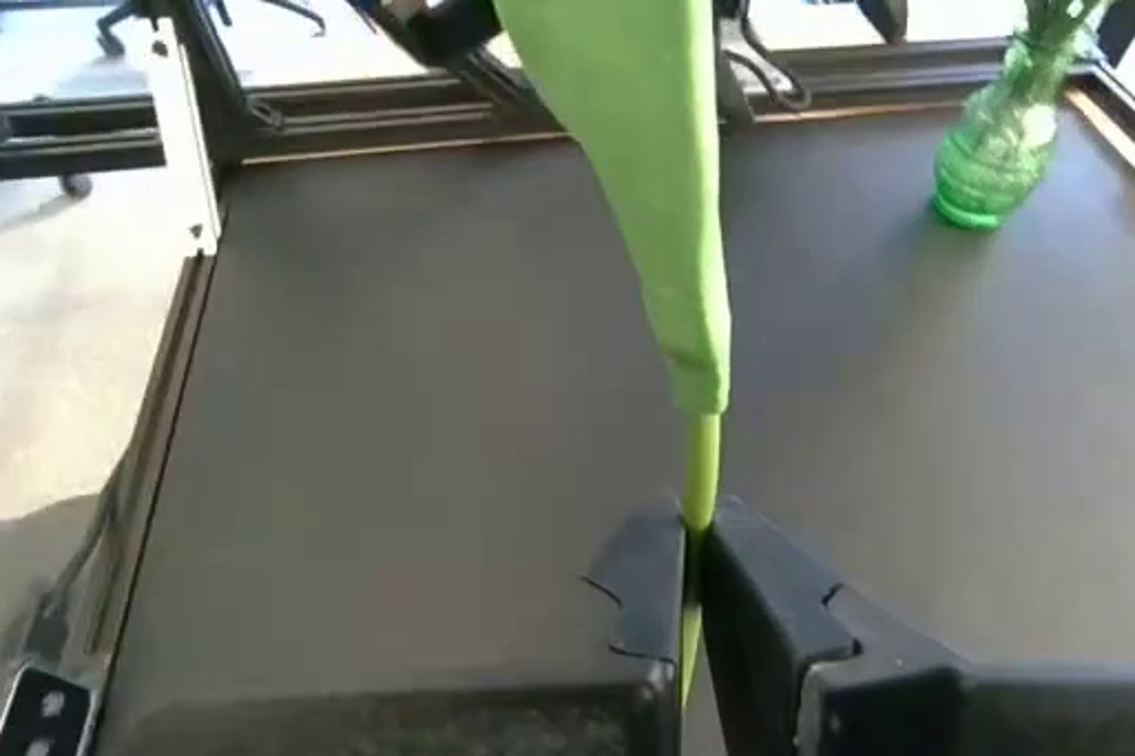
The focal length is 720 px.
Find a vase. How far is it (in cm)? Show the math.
Position in the image: (1001, 142)
Edge pixels: (970, 99), (1052, 156)
Apparent size = √((1052 − 970)² + (156 − 99)²) = 100 px
True size ≈ 6.7 cm
Depth = focal length × true size / apparent size = 720 × 6.7 / 100 = 48.2 cm
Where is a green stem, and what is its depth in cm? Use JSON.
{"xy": [704, 429], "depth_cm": 9.2}
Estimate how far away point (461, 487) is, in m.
0.39
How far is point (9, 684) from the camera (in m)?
0.28
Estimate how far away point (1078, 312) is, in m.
0.48
